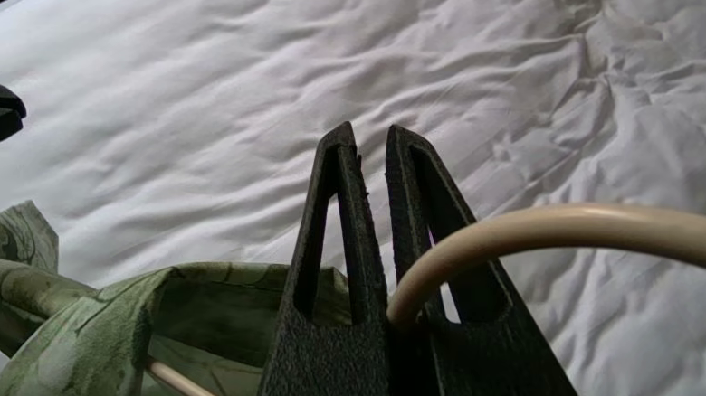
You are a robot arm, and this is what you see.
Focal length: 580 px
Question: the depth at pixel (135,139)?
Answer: 23.5 inches

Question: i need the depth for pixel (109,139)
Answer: 23.4 inches

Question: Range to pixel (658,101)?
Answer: 25.0 inches

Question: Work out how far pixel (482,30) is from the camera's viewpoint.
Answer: 26.3 inches

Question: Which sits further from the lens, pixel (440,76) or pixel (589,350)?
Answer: pixel (440,76)

